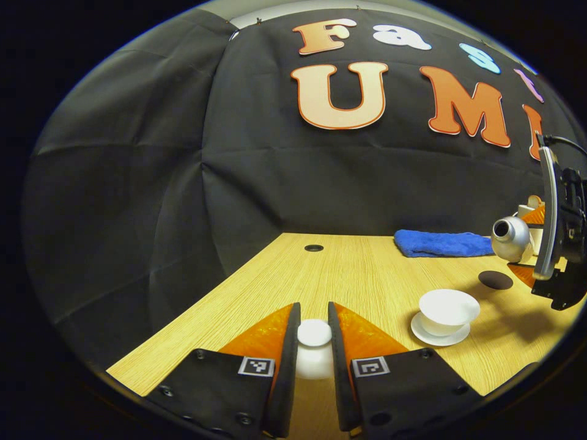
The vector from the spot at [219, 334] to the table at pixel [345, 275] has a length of 286 mm.
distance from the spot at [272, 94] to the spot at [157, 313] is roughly 845 mm
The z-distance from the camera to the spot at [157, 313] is 392 mm.
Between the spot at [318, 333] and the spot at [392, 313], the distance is 214 mm.
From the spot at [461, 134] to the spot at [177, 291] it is 1048 mm.
